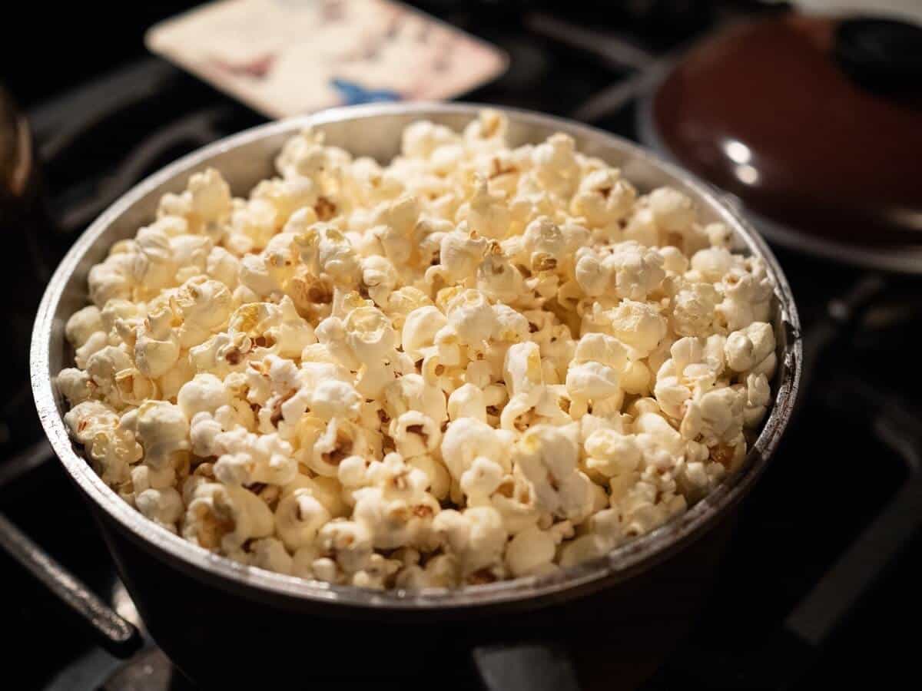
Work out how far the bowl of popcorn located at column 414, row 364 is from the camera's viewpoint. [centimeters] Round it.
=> 38
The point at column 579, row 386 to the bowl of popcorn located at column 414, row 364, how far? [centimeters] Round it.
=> 5
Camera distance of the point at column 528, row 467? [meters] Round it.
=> 0.35
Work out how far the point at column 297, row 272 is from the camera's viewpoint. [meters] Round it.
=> 0.41
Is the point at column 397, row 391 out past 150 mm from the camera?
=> yes
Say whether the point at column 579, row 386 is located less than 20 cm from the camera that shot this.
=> no
